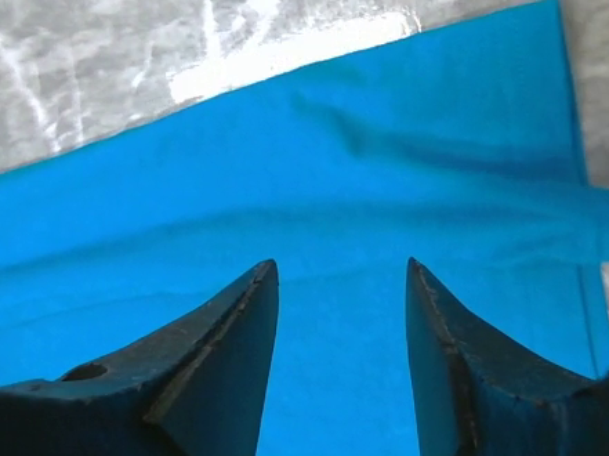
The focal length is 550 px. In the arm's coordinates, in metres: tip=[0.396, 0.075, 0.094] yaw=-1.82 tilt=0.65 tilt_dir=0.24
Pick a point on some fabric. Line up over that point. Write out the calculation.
Fabric: pixel (428, 147)
Where the gripper would land: (412, 196)
Offset right in the picture: about 0.005 m
Offset up in the picture: about 0.021 m
Picture right, in the arm's axes = (cos(yaw), sin(yaw)) = (cos(-1.82), sin(-1.82)) = (-0.247, -0.969)
Picture up, in the arm's axes = (-sin(yaw), cos(yaw)) = (0.969, -0.247)
Move = offset right * picture right + offset up * picture up = 0.005 * (-0.247, -0.969) + 0.021 * (0.969, -0.247) = (0.019, -0.010) m
New position = tip + move = (0.396, 0.075) + (0.019, -0.010) = (0.415, 0.065) m
Length of the move = sqrt(0.019^2 + (-0.010)^2) = 0.021 m
Lined up to begin with (within 0.02 m)? 0.021 >= 0.02, so no
